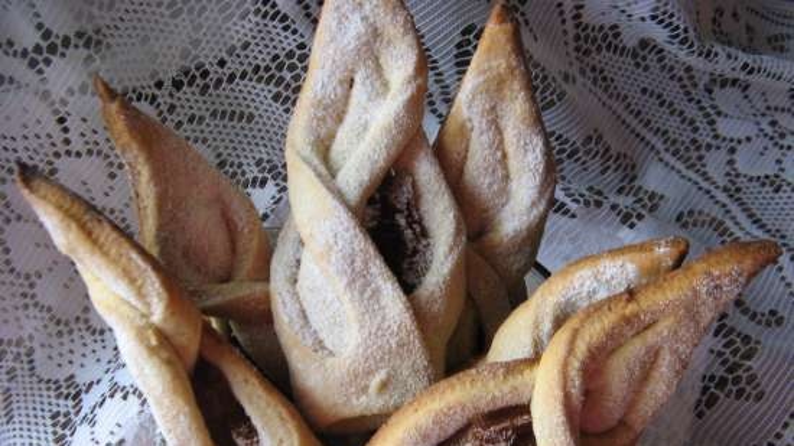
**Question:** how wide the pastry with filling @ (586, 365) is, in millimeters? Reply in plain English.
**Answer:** The physical width of the pastry with filling @ (586, 365) comes out to 44 millimeters.

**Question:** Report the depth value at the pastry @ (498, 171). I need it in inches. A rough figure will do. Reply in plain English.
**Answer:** The distance between the lens and the pastry @ (498, 171) is 16 inches.

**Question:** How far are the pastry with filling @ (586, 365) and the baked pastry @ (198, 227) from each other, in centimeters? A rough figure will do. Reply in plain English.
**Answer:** Taking depth into account, the pastry with filling @ (586, 365) and the baked pastry @ (198, 227) are 12 centimeters apart.

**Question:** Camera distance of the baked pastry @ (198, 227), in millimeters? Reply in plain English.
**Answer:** The range from the camera to the baked pastry @ (198, 227) is 407 millimeters.

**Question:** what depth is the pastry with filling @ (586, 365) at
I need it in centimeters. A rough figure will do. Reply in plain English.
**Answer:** The estimated depth of the pastry with filling @ (586, 365) from the camera is 36 centimeters.

